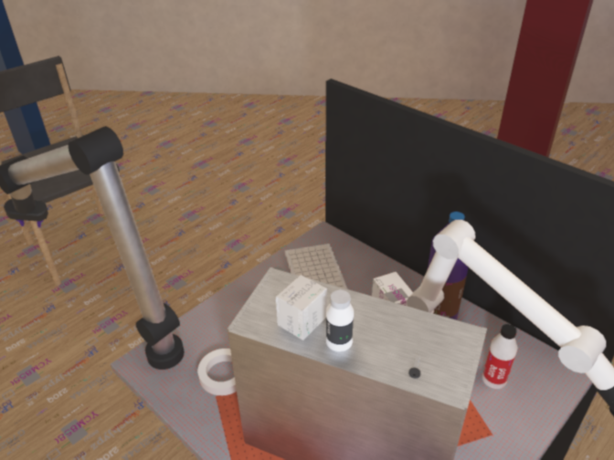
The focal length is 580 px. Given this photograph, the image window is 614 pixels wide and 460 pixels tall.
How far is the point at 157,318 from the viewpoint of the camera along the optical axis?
1.246m

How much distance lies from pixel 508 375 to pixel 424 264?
0.395 m

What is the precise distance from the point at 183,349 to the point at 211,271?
1335 millimetres

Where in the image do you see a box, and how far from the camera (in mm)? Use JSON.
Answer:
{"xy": [301, 307], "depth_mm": 909}

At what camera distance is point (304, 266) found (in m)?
1.565

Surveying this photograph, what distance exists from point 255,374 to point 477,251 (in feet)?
1.474

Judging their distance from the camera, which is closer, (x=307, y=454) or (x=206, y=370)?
(x=307, y=454)

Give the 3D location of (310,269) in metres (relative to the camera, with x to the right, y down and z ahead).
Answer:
(0.008, 0.107, 1.554)

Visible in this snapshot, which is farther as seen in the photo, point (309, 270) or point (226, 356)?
point (309, 270)

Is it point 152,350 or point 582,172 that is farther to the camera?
point 152,350

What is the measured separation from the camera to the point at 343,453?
104.3cm

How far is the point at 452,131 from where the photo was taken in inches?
50.96

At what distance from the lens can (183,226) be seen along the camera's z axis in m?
2.930

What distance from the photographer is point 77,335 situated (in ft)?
7.779

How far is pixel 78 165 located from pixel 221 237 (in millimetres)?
1817

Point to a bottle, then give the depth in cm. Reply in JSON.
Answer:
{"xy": [339, 321], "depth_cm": 88.3}

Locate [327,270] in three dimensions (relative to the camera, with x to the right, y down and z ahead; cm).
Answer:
(5.5, 10.9, 155.0)

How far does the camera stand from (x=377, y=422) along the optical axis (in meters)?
0.944

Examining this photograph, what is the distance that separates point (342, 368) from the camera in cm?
90.0
